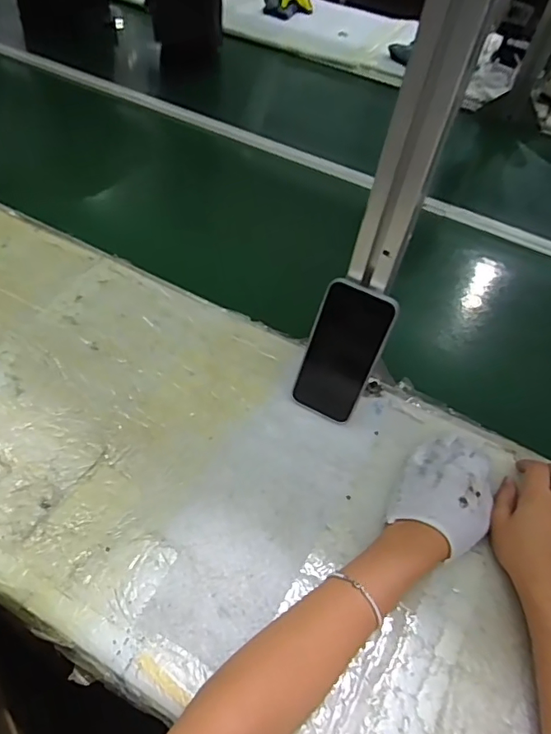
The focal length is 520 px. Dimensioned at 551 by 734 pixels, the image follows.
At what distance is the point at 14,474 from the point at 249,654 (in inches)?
11.63

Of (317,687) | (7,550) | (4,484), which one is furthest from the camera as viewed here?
(4,484)

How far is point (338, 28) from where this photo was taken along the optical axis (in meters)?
1.432

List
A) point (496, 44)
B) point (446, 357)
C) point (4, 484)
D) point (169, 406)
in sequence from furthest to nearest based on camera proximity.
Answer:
point (496, 44) → point (446, 357) → point (169, 406) → point (4, 484)

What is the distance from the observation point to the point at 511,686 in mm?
411

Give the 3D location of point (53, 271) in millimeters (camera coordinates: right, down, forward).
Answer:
(-295, -124, 692)

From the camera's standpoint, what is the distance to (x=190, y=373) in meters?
0.600

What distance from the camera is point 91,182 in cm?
156.2

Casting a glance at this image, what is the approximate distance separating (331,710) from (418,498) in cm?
20.1

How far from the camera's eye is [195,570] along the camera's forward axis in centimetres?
44.4

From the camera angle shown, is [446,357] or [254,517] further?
[446,357]

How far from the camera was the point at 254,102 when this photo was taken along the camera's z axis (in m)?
1.676

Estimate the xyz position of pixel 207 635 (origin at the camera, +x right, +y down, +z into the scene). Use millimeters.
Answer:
(-57, 227, 407)

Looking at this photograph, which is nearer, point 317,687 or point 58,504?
point 317,687

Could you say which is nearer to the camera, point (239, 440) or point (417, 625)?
point (417, 625)

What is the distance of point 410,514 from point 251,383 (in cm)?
22.7

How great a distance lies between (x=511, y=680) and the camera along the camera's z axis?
41.4cm

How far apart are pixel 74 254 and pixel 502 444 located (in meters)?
0.594

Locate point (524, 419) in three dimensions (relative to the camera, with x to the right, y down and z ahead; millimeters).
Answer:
(442, 98, 944)

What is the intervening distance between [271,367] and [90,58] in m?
1.103

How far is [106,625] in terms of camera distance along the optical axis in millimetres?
400

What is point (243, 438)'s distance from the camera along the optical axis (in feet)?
1.787

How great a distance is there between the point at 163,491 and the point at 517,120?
1079 millimetres
